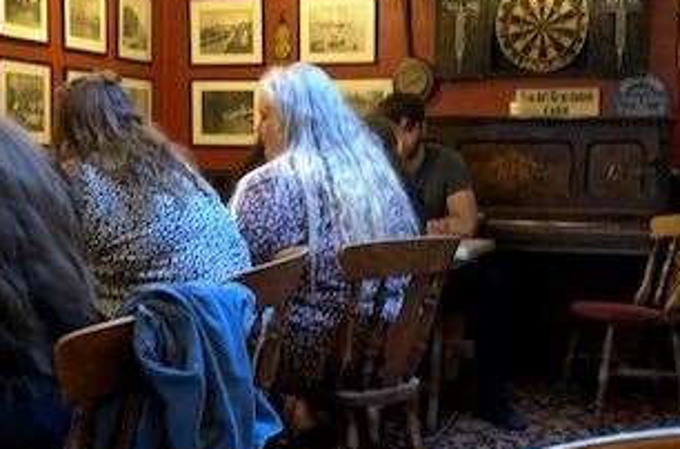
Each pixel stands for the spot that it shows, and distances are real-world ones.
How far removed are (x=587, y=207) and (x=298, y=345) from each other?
385 centimetres

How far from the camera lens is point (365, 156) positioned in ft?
12.5

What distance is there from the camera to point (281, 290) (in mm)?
2633

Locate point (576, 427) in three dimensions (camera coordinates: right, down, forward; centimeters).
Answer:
(106, 91, 540)

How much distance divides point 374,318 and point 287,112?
0.69 meters

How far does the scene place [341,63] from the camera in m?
8.35

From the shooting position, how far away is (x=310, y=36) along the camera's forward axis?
839cm

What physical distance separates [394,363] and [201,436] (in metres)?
1.55

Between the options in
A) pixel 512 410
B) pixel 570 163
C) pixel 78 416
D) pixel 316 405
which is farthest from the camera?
pixel 570 163

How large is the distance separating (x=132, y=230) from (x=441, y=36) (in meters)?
5.47

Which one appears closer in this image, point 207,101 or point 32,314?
point 32,314

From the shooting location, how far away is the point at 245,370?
2.16m

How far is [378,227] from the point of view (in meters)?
3.73

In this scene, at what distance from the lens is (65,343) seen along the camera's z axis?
1.71 m

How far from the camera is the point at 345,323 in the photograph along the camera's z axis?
3.41 metres

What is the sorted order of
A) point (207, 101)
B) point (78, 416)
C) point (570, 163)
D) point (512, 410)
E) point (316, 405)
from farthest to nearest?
1. point (207, 101)
2. point (570, 163)
3. point (512, 410)
4. point (316, 405)
5. point (78, 416)

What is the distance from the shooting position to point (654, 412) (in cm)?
572

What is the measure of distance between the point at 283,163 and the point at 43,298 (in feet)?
5.88

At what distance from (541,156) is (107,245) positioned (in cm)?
452

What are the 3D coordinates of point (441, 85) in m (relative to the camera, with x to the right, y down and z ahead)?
(0.68, -0.93, 8.17)

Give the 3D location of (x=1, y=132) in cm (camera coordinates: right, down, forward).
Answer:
(-53, -14, 191)

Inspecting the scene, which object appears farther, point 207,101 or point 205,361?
point 207,101

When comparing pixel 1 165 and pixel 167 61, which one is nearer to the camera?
pixel 1 165
